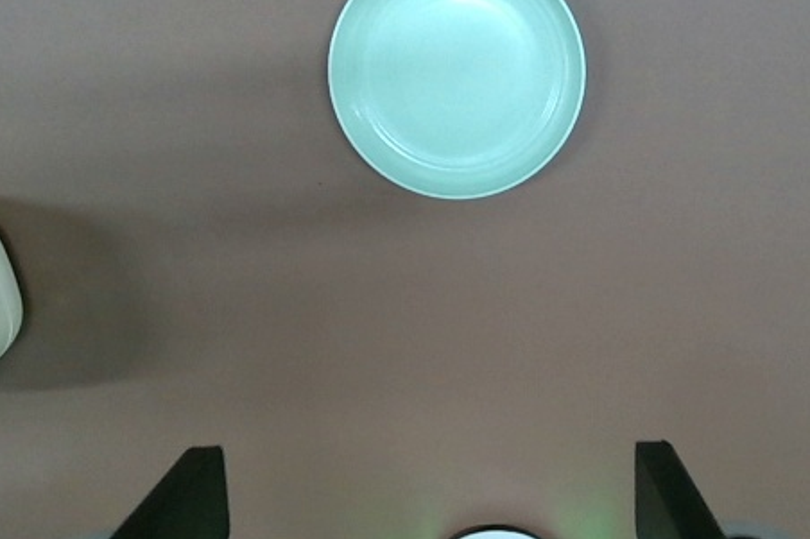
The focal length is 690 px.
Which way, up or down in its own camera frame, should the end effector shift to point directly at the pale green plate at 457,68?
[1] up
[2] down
1

